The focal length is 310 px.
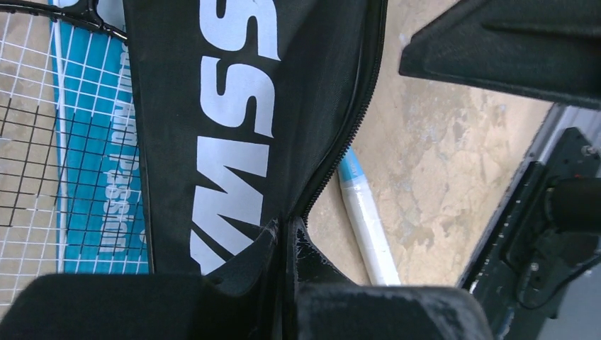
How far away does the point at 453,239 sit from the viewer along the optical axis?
32.4 cm

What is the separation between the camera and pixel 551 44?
10.9 cm

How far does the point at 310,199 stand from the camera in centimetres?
14.2

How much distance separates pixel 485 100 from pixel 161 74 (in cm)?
33.5

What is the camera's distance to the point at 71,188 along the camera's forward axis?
0.647 ft

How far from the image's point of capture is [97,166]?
0.203m

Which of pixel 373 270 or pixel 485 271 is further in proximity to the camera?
pixel 485 271

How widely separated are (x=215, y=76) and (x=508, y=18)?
0.460 feet

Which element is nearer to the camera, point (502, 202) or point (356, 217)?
point (356, 217)

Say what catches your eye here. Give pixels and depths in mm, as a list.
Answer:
- blue cover [99, 163]: 204 mm

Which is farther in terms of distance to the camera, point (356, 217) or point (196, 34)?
point (356, 217)

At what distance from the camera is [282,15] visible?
0.155 metres

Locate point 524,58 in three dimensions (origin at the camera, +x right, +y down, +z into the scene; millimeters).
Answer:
(83, -43, 114)

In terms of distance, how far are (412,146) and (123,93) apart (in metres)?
0.258

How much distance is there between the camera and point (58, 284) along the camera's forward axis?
0.109 feet

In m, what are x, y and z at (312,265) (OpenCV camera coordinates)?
(0.002, 0.027, 0.088)

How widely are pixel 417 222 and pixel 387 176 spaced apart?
0.059m

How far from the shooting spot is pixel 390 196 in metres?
0.300
